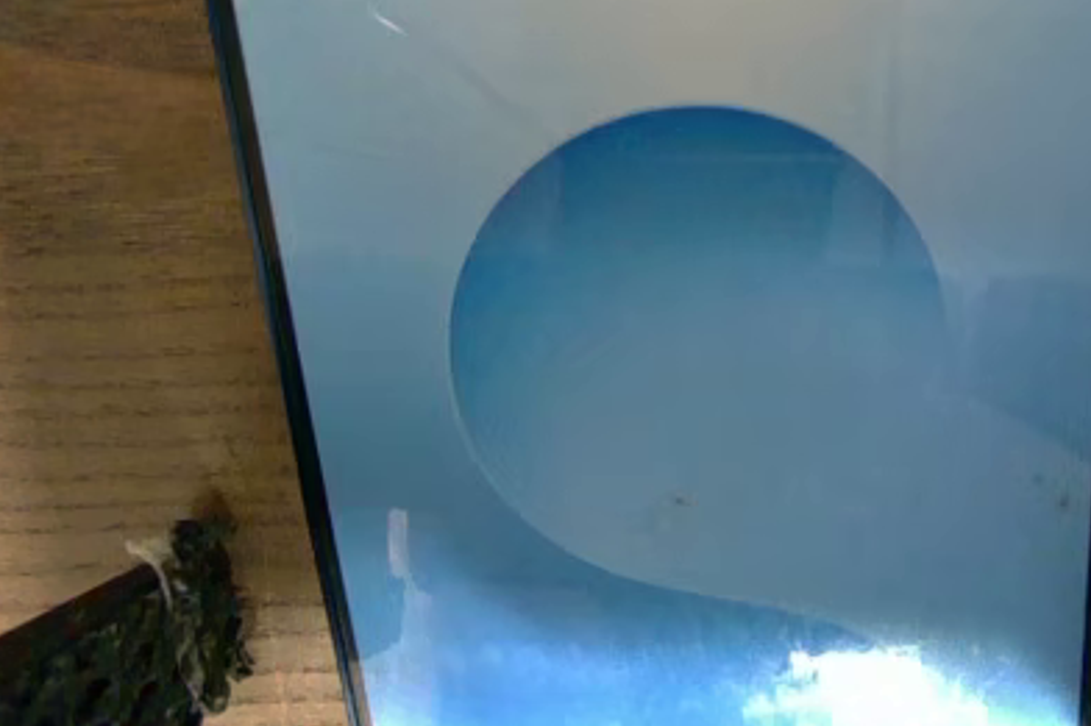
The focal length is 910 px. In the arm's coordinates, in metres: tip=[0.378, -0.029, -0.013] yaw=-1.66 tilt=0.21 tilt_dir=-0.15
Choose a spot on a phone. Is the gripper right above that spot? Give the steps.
Phone: at (683, 54)
Going straight down, the gripper lands at: (653, 614)
Gap right in the picture ≈ 0.002 m
Gap up in the picture ≈ 0.057 m
Picture right, in the arm's axes = (cos(yaw), sin(yaw)) = (cos(-1.66), sin(-1.66)) = (-0.089, -0.996)
Picture up, in the arm's axes = (-sin(yaw), cos(yaw)) = (0.996, -0.089)
Move = gap right · picture right + gap up · picture up = 0.002 · (-0.089, -0.996) + 0.057 · (0.996, -0.089) = (0.057, -0.007) m
Target = tip + move = (0.378, -0.029) + (0.057, -0.007) = (0.435, -0.036) m
Distance to move = √(0.057² + (-0.007)²) = 0.057 m
Lined up (within 0.02 m)? 0.057 ≥ 0.02, so no
